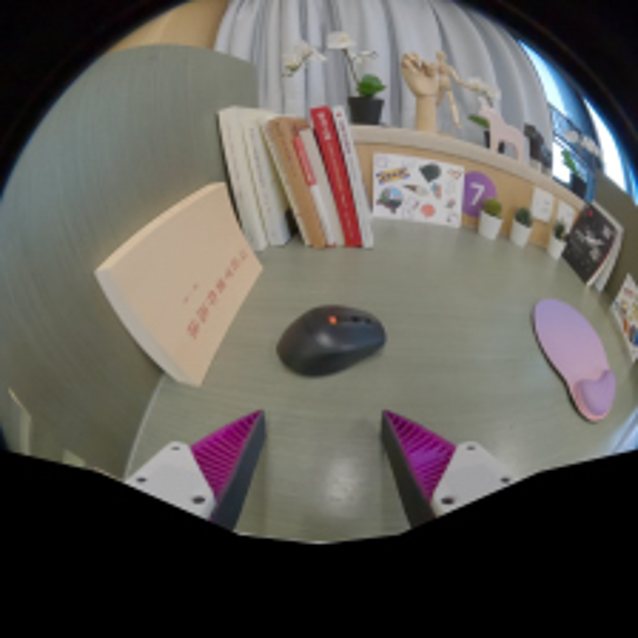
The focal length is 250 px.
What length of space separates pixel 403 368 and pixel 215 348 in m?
0.20

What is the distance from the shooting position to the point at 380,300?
0.31 m

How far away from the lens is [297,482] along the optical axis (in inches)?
6.47

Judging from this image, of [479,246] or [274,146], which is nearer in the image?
[274,146]

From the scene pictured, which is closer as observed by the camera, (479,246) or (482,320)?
(482,320)

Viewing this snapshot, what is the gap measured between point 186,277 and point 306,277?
0.570 ft

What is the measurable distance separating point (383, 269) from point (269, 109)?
675 millimetres

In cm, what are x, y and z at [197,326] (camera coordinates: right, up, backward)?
(-12.9, -0.8, -24.3)

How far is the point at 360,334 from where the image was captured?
23.4cm

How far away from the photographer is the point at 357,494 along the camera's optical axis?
154 millimetres

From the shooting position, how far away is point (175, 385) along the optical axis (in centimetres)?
23.2

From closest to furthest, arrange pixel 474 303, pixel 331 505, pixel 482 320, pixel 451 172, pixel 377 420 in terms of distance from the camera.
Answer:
pixel 331 505
pixel 377 420
pixel 482 320
pixel 474 303
pixel 451 172

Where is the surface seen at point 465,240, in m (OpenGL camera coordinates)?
(0.305, 0.162, -0.438)

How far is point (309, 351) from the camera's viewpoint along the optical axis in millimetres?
225

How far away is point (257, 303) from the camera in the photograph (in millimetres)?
322

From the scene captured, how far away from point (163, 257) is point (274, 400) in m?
0.17

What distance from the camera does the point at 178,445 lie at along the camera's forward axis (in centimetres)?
9.4

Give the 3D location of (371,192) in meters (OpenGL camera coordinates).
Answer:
(0.114, 0.275, -0.487)

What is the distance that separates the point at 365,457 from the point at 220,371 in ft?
0.55

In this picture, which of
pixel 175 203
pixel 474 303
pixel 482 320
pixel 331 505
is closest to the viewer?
pixel 331 505

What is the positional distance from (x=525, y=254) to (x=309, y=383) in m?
0.56

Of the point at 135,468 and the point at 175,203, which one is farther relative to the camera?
the point at 175,203

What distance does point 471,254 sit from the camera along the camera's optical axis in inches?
15.56
